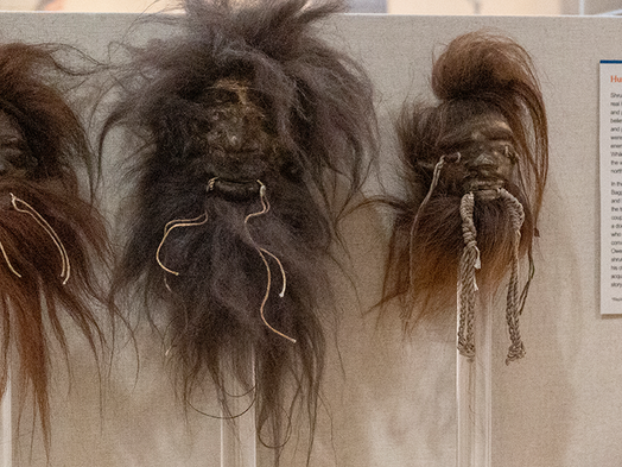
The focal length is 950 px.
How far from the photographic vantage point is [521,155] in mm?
1221

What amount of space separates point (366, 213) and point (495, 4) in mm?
1424

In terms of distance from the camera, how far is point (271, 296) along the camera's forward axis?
1062 millimetres

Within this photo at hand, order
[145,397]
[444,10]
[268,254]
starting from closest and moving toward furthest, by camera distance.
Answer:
[268,254] → [145,397] → [444,10]

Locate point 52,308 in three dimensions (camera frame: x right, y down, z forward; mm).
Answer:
(-299, 87, 1101)

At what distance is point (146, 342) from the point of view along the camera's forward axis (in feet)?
4.07

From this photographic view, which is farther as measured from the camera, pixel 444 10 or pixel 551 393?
pixel 444 10

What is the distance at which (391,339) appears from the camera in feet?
4.23

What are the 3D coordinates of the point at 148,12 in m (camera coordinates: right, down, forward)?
(-0.22, -0.30, 1.28)

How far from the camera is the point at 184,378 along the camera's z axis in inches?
47.2

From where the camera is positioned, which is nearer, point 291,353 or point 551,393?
point 291,353

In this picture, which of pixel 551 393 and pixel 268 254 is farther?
pixel 551 393

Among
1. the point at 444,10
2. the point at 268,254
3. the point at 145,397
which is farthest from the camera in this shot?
the point at 444,10

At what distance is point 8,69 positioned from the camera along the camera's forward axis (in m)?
1.09

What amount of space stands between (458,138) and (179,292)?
0.38 m

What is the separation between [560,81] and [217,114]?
52 cm

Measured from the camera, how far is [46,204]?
1065 millimetres

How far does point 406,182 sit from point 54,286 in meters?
0.47

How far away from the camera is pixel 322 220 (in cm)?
113

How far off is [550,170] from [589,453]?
1.32 feet

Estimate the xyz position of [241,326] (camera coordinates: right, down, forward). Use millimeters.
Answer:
(-78, 104, 1069)

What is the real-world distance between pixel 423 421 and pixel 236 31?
583mm

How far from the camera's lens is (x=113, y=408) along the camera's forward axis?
1.24m
